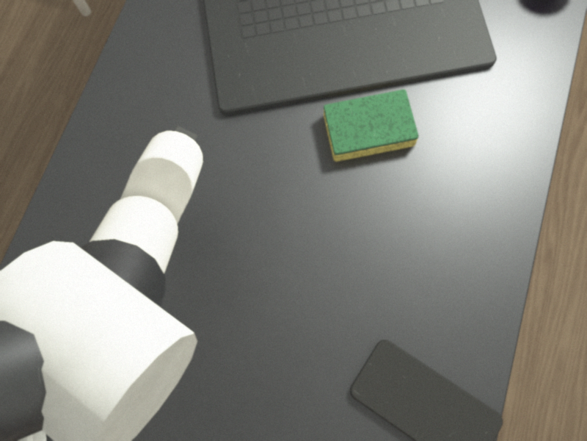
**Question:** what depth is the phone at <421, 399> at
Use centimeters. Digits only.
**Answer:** 56.0

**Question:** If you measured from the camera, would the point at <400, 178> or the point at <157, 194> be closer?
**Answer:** point at <157, 194>

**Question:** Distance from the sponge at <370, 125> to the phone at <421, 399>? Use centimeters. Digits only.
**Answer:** 31.2

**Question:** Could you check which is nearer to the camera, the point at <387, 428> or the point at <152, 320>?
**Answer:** point at <152, 320>

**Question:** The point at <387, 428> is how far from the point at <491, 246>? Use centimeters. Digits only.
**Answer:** 23.2

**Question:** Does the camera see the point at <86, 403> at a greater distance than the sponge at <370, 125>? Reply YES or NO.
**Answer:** NO

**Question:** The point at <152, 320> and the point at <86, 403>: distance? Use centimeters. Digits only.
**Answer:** 5.5

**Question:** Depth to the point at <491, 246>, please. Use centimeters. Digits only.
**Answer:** 60.9

